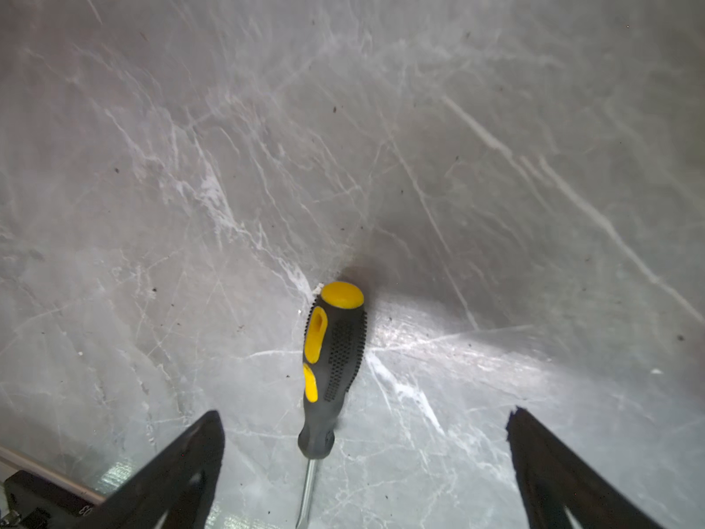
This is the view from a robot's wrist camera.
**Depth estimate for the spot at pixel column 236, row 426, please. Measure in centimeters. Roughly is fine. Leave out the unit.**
18

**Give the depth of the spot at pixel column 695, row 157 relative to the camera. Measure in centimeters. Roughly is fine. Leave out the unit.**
9

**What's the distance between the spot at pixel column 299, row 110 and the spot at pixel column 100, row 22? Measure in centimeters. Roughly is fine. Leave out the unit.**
11

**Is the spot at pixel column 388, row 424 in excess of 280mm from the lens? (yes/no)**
No

